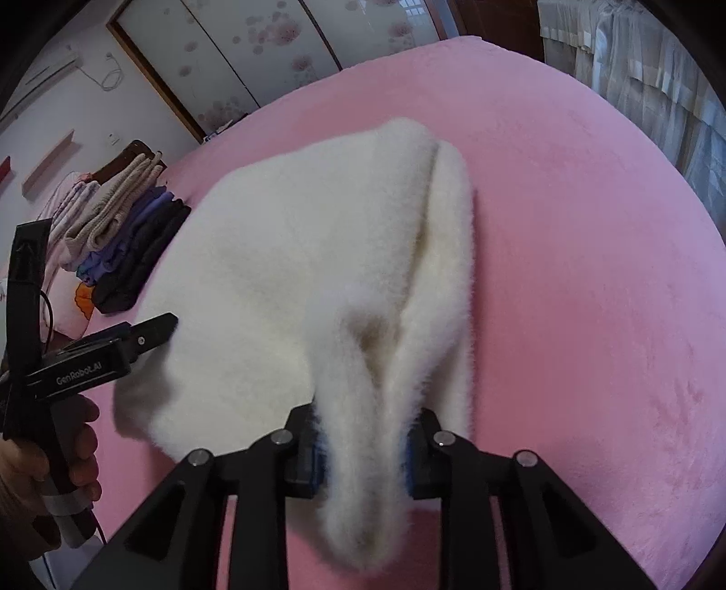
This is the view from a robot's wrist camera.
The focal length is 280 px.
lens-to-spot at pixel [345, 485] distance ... 0.080m.
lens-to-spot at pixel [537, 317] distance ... 0.154m.
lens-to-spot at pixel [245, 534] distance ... 0.041m.
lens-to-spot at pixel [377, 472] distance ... 0.087m.
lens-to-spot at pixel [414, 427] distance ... 0.093m.
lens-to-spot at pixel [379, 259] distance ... 0.123m.
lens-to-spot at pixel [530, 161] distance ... 0.241m.
